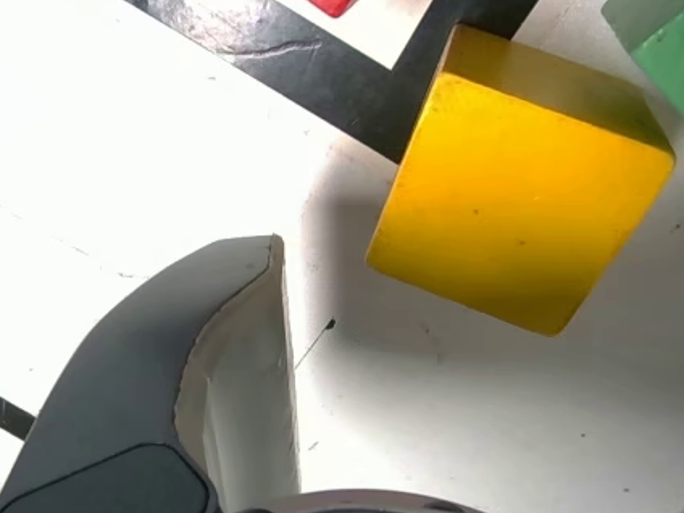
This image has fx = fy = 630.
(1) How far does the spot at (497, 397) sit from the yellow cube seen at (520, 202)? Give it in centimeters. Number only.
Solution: 9
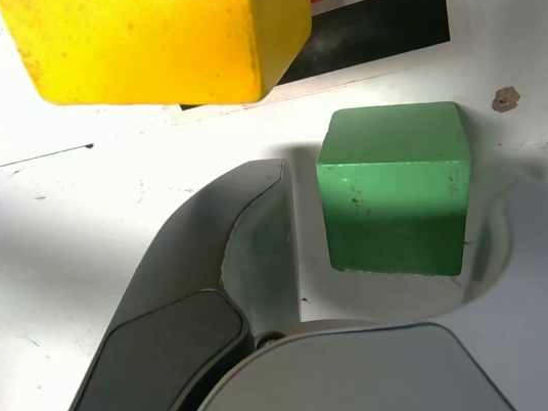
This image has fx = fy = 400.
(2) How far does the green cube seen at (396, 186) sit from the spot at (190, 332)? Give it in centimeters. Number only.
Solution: 7
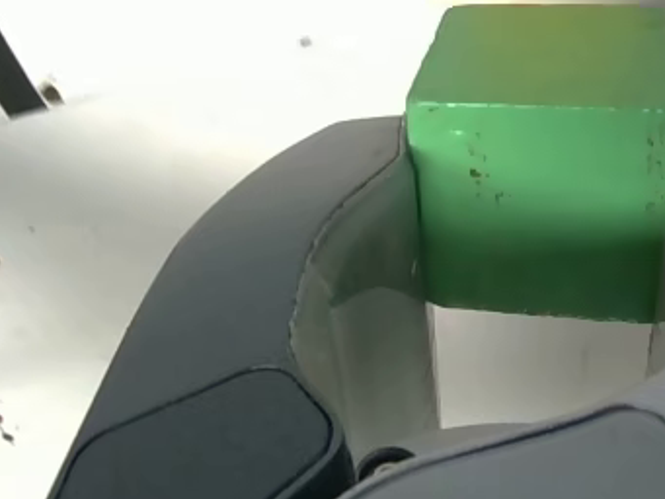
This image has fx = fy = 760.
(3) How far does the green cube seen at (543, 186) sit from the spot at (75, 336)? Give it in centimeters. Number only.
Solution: 33
